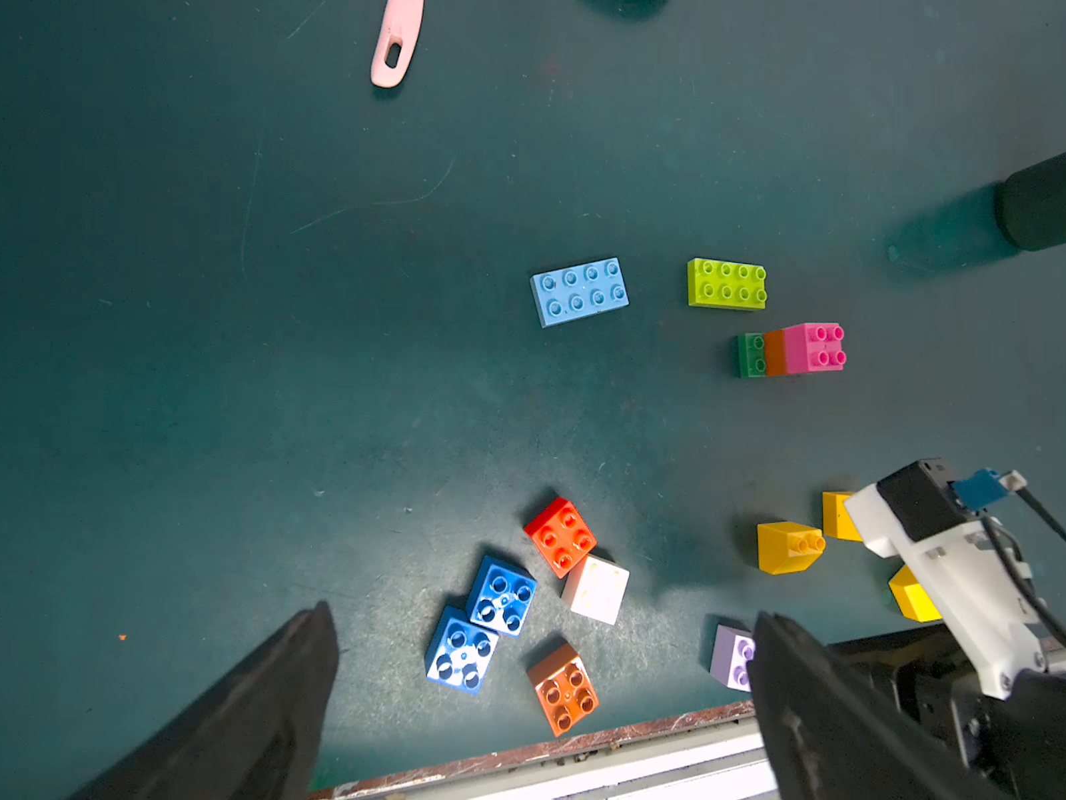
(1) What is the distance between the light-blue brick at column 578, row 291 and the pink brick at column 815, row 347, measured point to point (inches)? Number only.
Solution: 6.5
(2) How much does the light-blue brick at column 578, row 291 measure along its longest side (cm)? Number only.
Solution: 6.3
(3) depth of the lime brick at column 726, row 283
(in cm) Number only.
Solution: 32.8
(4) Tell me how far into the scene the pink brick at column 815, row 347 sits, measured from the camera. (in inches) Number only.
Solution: 12.0
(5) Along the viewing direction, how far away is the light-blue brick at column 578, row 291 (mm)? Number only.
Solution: 295
